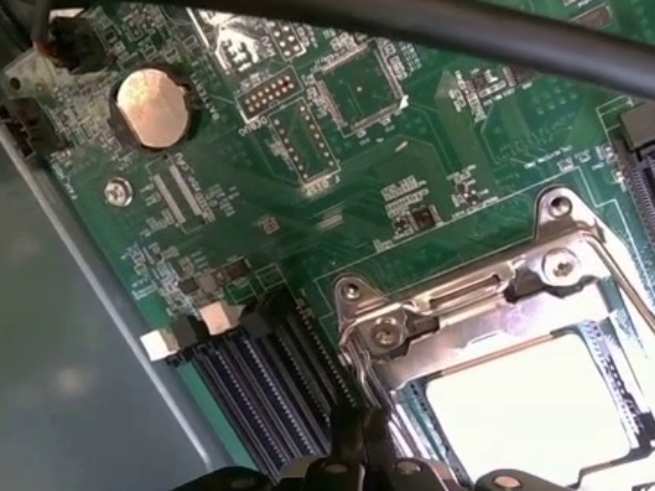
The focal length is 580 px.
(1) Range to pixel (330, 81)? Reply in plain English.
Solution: Along the camera's viewing axis, pixel (330, 81) is 5 inches out.
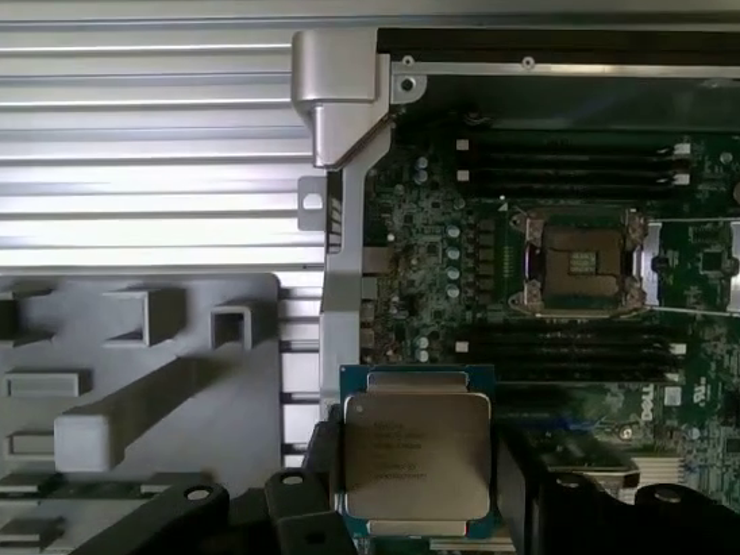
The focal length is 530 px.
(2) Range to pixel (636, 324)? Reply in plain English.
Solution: Along the camera's viewing axis, pixel (636, 324) is 15 inches out.
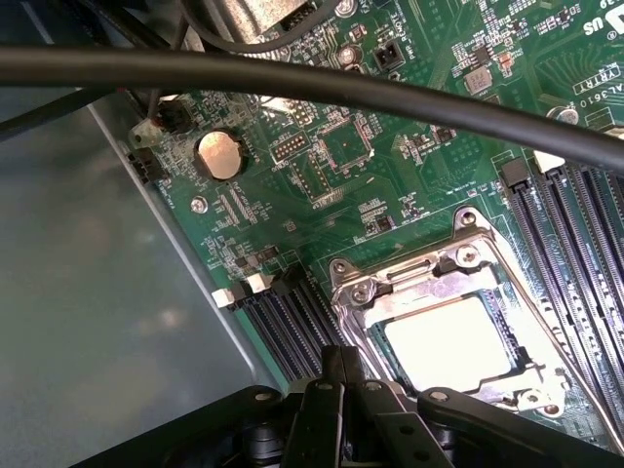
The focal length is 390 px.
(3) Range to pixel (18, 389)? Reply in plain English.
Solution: Along the camera's viewing axis, pixel (18, 389) is 4 inches out.
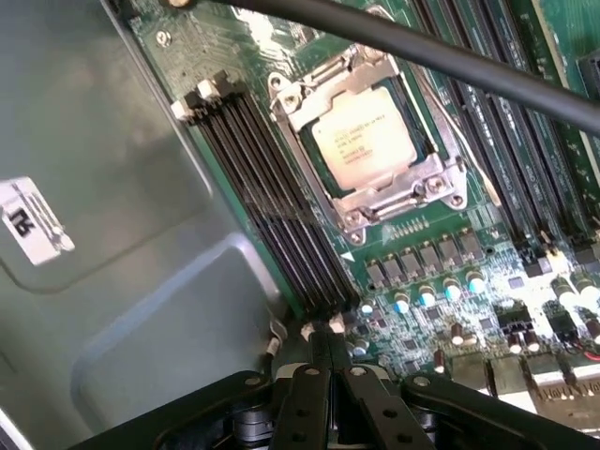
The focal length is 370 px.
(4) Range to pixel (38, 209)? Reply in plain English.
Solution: Along the camera's viewing axis, pixel (38, 209) is 5 inches out.
